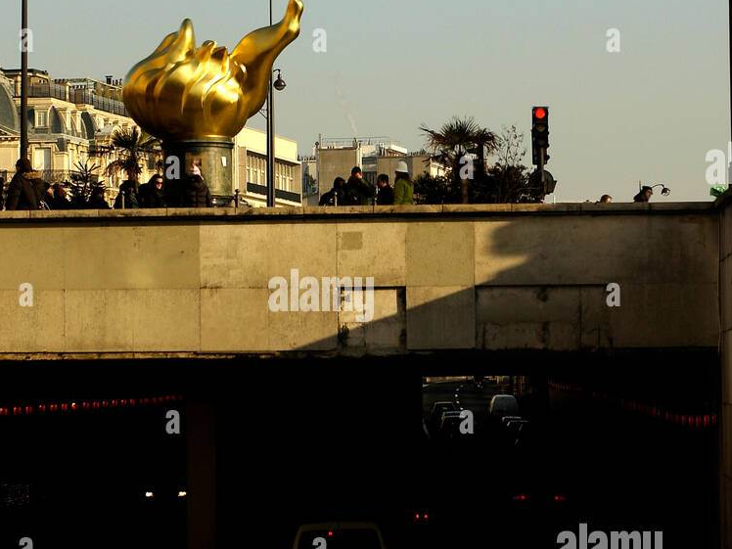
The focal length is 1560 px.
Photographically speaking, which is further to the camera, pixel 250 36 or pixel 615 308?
pixel 250 36

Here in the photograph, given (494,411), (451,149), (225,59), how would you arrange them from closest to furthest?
(225,59) → (451,149) → (494,411)

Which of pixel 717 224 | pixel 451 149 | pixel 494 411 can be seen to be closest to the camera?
pixel 717 224

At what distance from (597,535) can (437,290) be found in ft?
62.9

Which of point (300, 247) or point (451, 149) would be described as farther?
point (451, 149)

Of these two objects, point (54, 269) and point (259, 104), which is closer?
point (54, 269)

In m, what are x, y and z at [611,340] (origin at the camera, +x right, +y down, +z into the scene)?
(3.58, 0.96, 22.86)

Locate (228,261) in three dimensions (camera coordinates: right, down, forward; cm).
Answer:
(-204, -19, 2318)

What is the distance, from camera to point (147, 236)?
23.3 m

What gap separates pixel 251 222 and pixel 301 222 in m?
0.76

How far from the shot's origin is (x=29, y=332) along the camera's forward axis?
23224 mm

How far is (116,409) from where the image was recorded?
40342 millimetres

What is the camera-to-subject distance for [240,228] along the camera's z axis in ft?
76.1

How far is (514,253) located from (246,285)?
3.98m

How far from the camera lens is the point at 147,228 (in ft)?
76.3

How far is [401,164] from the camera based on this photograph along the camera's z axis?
112 feet

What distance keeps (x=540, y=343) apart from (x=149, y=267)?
5910mm

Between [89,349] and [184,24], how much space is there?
7011 millimetres

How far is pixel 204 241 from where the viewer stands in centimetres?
2322

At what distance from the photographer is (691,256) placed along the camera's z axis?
22.8m

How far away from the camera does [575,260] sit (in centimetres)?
2292

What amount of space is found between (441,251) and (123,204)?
5.79 metres

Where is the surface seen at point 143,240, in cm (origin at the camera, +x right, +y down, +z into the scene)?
(-332, -51, 2325)
